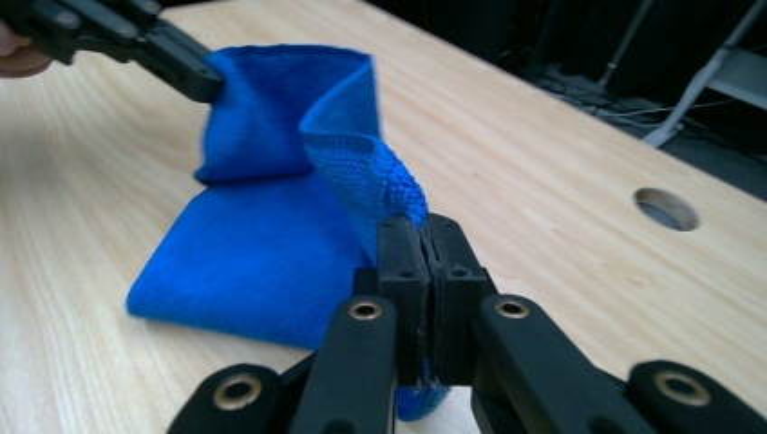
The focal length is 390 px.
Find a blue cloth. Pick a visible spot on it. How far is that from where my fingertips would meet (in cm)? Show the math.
Where the fingertips would meet: pixel (413, 239), depth ≈ 11.2 cm
Blue cloth: pixel (266, 243), depth ≈ 23.0 cm
Ahead = object depth − fingertip depth = 23.0 − 11.2 = 11.8 cm
Right of the fingertips ≈ -7.7 cm
Down from the fingertips ≈ 0.9 cm
Straight-line distance = √(ahead² + right² + down²) = √(11.8² + (-7.7)² + 0.9²) = 14.1 cm
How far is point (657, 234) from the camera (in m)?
0.293
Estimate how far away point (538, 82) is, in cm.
194.8
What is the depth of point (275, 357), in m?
0.197
